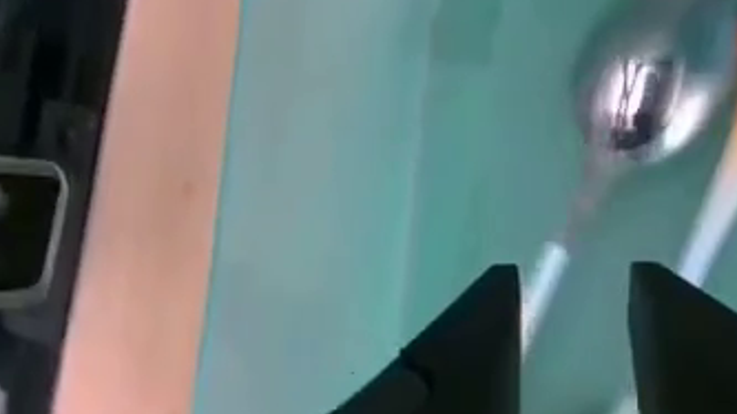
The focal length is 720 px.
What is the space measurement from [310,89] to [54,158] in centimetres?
9.2

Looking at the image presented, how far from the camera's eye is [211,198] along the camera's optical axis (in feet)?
0.78

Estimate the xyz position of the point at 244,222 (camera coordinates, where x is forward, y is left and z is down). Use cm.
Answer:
(22.9, 3.6, 0.4)

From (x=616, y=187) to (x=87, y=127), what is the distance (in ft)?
0.58

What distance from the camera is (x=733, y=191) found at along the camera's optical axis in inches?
6.11

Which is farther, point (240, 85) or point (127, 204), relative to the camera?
point (127, 204)

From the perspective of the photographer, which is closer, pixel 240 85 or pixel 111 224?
pixel 240 85

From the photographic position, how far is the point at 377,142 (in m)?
0.21

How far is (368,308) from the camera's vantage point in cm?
20.7

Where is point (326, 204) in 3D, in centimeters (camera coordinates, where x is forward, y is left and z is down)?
(21.4, 1.1, -0.1)

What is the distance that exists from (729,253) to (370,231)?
97 mm

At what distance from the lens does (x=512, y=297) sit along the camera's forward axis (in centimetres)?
8.9

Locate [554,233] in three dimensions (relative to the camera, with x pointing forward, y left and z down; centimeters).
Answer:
(17.9, -4.8, 0.7)

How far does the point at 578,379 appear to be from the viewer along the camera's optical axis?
0.18 metres

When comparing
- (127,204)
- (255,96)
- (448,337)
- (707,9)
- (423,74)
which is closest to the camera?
(448,337)

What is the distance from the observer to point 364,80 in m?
0.21

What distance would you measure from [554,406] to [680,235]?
2.12 inches

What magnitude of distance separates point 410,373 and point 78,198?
0.21m

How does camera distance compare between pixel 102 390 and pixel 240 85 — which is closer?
pixel 240 85

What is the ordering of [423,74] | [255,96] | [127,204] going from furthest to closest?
[127,204] → [255,96] → [423,74]

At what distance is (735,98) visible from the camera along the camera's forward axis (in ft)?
0.51

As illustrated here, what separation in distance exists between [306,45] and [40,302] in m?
0.12

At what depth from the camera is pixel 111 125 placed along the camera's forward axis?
25.8 cm
